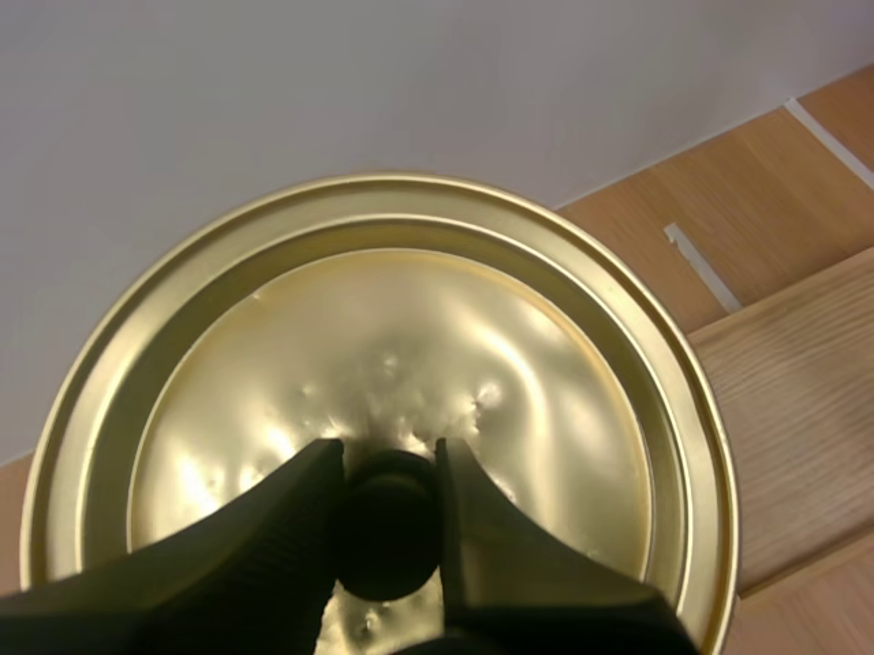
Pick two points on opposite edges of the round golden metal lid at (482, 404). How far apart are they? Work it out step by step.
Physical size ≈ 15.9 cm
Edges: (74, 364), (720, 428)
Size in the image = √((720 - 74)² + (428 - 364)²) = 649 px
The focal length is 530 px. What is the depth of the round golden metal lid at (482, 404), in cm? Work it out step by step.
Distance = focal length × physical size / size in the image = 530 × 15.9 / 649 = 13.0 cm
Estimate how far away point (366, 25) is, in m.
0.23
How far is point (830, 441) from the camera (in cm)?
34.5
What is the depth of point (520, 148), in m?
0.36
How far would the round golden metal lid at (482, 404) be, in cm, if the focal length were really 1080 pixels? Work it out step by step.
Distance = focal length × physical size / size in the image = 1080 × 15.9 / 649 = 26.5 cm
